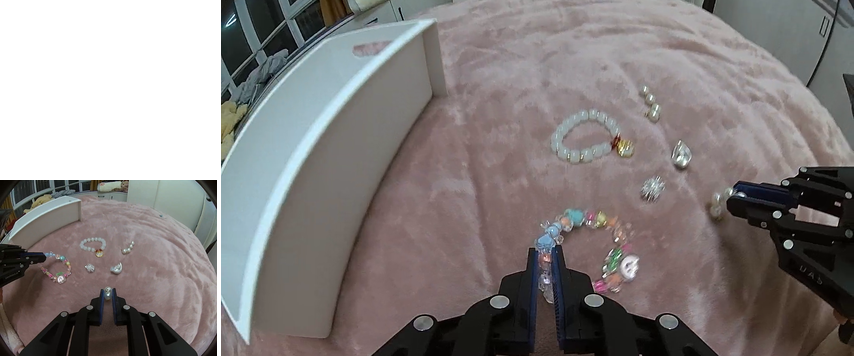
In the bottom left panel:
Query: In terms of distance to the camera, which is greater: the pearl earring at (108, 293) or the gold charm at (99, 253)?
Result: gold charm
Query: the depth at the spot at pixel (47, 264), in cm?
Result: 17.5
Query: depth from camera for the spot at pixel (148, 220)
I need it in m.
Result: 0.311
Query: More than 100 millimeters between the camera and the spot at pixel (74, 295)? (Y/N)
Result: Y
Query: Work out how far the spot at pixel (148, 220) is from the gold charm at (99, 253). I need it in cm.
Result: 31.0
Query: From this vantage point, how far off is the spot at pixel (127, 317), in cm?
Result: 6.5
